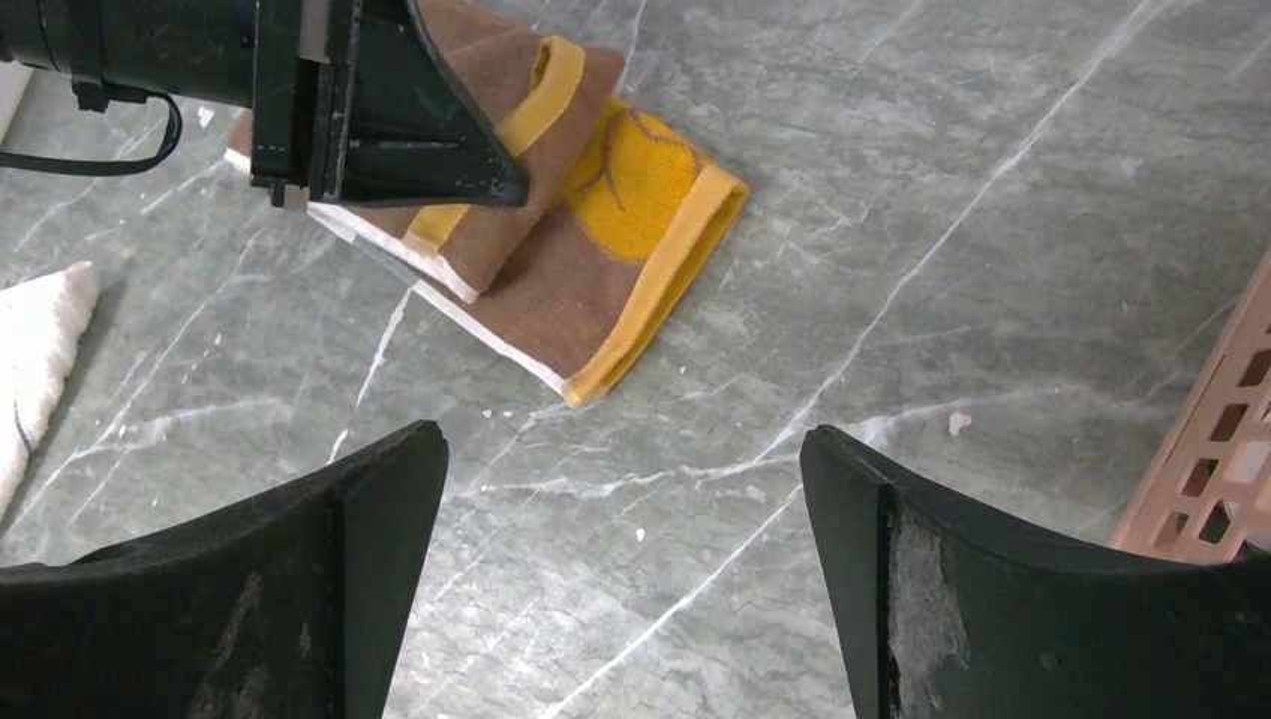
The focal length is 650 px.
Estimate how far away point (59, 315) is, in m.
0.366
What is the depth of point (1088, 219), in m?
0.255
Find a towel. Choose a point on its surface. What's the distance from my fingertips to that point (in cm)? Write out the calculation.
Where the fingertips would meet: at (622, 438), depth ≈ 14.9 cm
Towel: at (562, 273), depth ≈ 30.0 cm
Ahead = object depth - fingertip depth = 30.0 - 14.9 = 15.1 cm
Right of the fingertips ≈ -3.3 cm
Down from the fingertips ≈ -5.7 cm
Straight-line distance = √(ahead² + right² + down²) = √(15.1² + (-3.3)² + (-5.7)²) = 16.5 cm
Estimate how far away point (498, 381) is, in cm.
31.3
